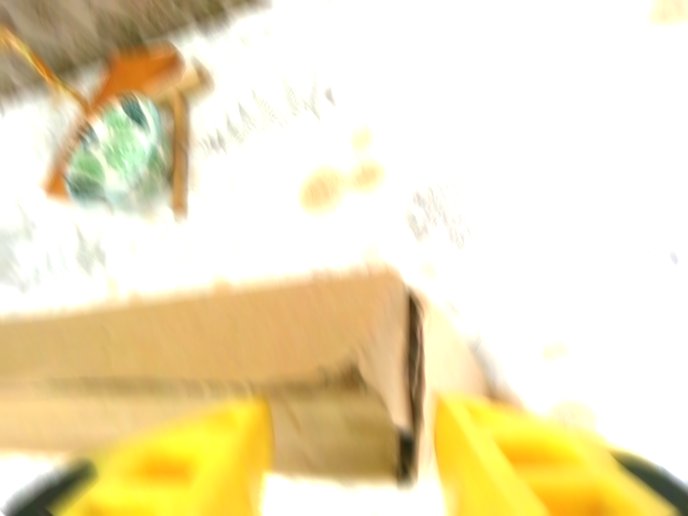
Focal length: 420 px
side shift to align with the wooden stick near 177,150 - left by 175 mm
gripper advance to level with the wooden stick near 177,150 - 374 mm
